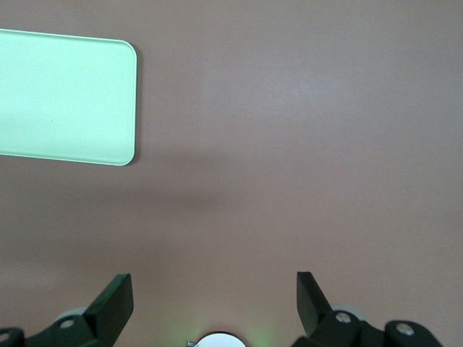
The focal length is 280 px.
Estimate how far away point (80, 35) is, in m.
0.58
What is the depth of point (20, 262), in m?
0.69
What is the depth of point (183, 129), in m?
0.61
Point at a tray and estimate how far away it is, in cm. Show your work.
Position in the image: (68, 87)
Edge pixels: (61, 159), (72, 36)
Size in pixels = sqrt((72 - 61)**2 + (159 - 36)**2) = 123 px
Actual size ~ 26.8 cm
Distance from the camera = focal length * actual size / size in pixels = 280 * 26.8 / 123 = 61.0 cm
